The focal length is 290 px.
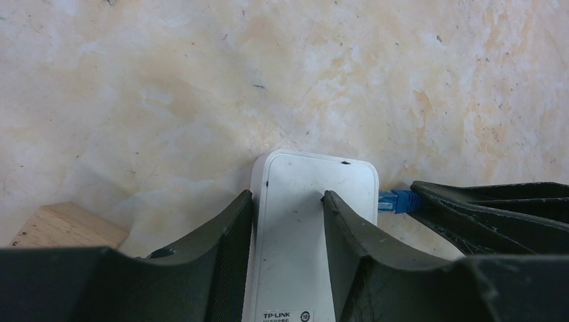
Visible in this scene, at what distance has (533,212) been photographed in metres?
0.149

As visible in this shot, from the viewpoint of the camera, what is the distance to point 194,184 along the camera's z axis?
14.9cm

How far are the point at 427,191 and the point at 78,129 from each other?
18.9 centimetres

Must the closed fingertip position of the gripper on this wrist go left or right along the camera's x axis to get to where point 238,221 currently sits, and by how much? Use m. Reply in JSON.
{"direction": "left", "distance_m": 0.019}

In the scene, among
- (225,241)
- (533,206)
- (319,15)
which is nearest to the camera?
(225,241)

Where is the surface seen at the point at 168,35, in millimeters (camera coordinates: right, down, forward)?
(-64, -66, 151)

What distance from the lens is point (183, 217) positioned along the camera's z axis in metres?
0.146

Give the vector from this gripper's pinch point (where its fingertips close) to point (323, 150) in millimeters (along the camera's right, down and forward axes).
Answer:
(21, -26, 30)

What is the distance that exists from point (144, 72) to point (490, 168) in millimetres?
259

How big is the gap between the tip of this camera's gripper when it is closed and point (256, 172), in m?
0.022

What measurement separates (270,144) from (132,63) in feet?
0.267

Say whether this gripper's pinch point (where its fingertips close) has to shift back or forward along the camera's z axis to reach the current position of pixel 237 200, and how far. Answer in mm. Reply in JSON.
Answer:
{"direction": "back", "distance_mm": 23}

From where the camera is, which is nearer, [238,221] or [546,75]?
[238,221]

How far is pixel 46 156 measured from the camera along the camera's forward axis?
12.7 centimetres

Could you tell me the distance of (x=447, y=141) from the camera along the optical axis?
8.63 inches

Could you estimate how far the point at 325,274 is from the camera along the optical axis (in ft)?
0.484

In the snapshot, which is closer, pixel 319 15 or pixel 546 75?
pixel 319 15

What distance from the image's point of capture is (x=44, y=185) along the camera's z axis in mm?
126

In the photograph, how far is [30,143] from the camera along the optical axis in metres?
0.126

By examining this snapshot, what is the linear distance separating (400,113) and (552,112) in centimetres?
18.7

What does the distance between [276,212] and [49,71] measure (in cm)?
12.2

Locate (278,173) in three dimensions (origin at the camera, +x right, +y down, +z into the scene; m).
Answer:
(-0.005, 0.006, 0.143)

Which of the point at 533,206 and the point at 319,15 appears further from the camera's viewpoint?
the point at 319,15

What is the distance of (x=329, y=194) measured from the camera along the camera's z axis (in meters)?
0.137

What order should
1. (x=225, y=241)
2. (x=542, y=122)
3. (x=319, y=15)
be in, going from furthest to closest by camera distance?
(x=542, y=122)
(x=319, y=15)
(x=225, y=241)

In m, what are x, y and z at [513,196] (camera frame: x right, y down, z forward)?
(0.129, 0.021, 0.165)

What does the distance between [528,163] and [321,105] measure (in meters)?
0.209
